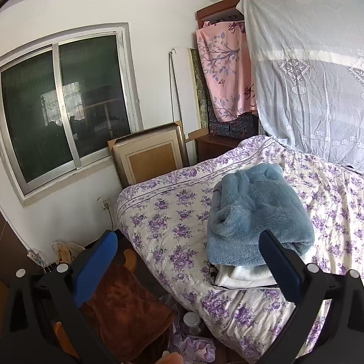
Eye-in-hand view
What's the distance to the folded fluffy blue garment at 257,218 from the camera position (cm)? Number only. 24.4
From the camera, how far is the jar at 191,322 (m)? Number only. 0.375
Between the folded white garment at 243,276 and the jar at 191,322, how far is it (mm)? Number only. 295
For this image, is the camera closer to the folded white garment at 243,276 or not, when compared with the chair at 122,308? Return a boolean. true
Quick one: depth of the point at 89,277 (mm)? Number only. 69
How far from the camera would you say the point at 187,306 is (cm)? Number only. 39.0
